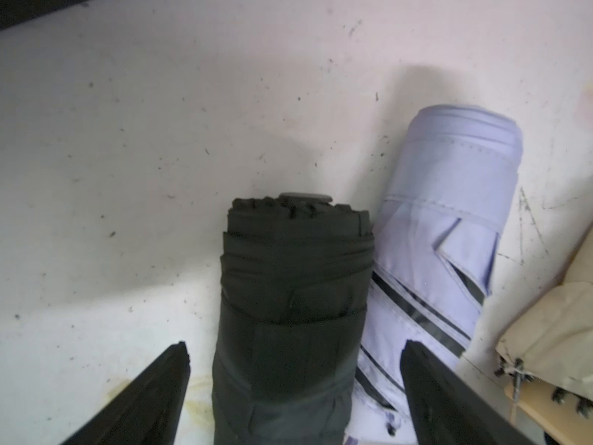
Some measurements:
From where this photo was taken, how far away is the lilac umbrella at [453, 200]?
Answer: Roughly 10.9 cm.
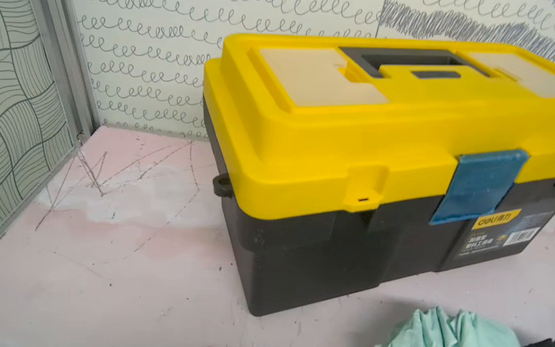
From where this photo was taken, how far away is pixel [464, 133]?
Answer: Roughly 22.7 cm.
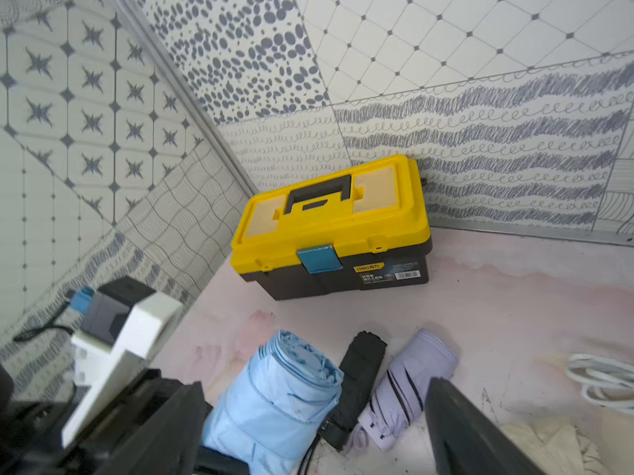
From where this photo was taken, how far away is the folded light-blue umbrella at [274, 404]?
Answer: Roughly 17.5 cm.
